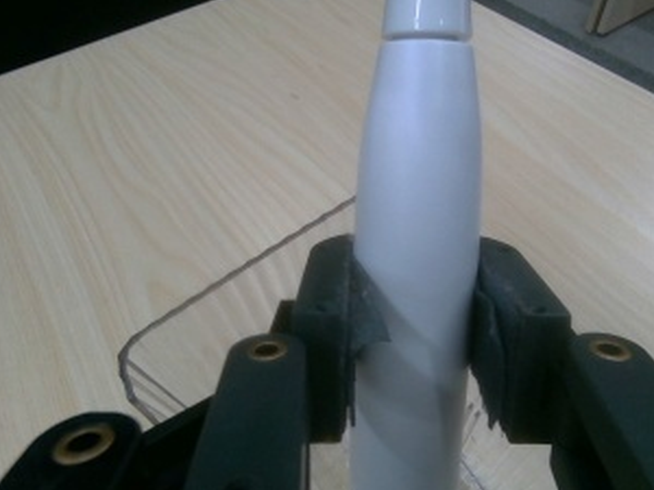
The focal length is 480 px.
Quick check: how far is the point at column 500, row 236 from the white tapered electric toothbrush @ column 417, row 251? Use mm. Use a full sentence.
distance from the point at column 500, row 236 to the white tapered electric toothbrush @ column 417, row 251 is roughly 195 millimeters
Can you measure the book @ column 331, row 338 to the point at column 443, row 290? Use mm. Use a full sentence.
The camera can't see the book from here.
